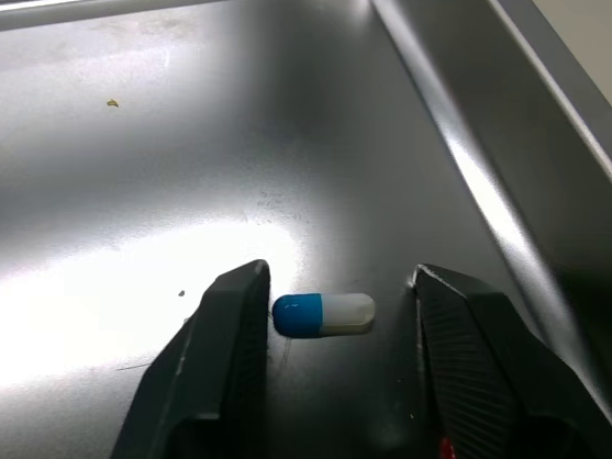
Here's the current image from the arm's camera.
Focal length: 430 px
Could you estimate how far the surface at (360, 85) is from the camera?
Approximately 13.0 centimeters
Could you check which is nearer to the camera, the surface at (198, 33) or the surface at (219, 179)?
The surface at (219, 179)
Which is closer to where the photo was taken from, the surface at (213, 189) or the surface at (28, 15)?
The surface at (213, 189)
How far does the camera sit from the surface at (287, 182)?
Approximately 11.5 centimeters
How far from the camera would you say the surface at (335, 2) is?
Approximately 14.7 centimeters
